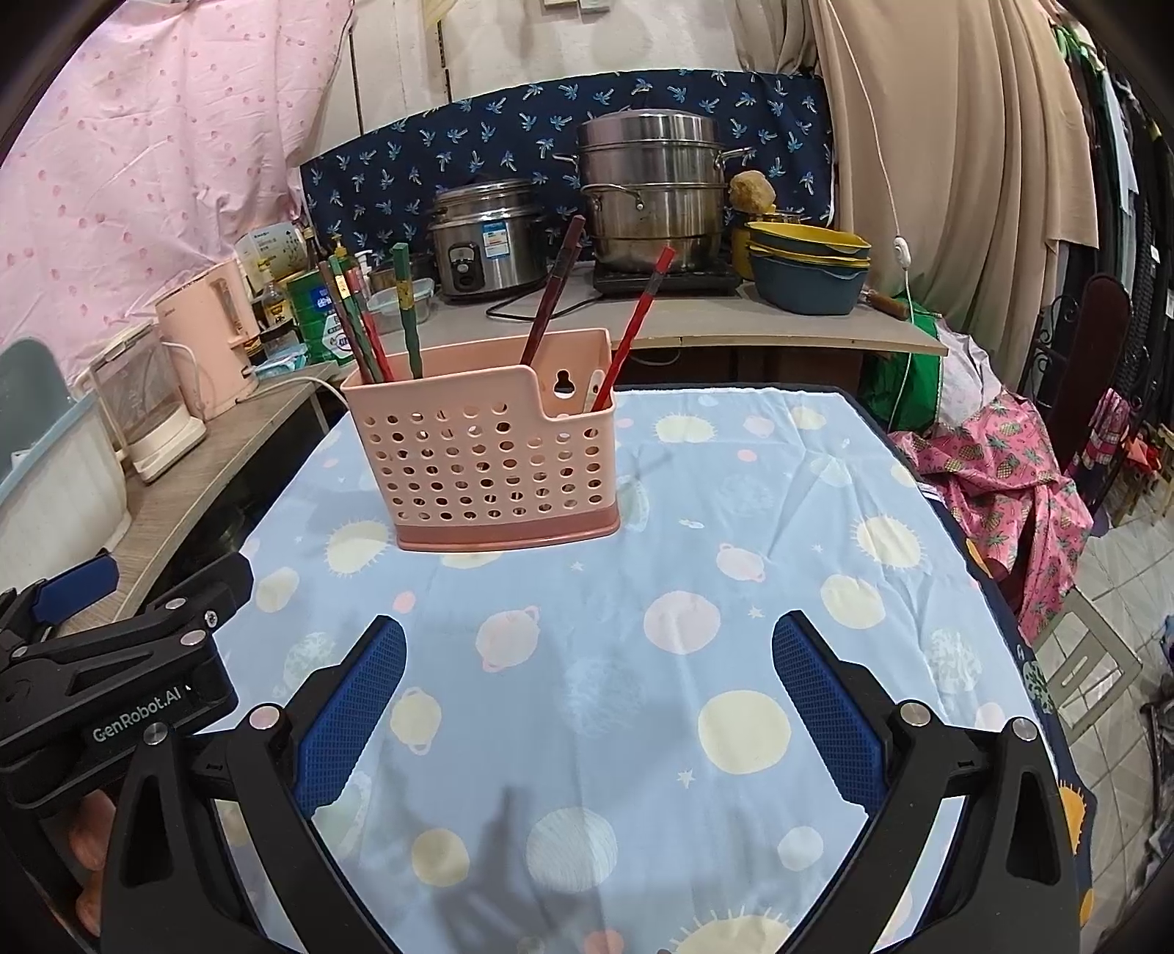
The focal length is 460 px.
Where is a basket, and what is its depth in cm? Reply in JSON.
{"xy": [475, 459], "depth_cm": 30.2}
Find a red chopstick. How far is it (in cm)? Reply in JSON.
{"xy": [569, 253], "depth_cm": 23.1}
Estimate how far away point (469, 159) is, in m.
0.903
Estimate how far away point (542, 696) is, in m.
0.249
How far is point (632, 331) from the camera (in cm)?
30.6
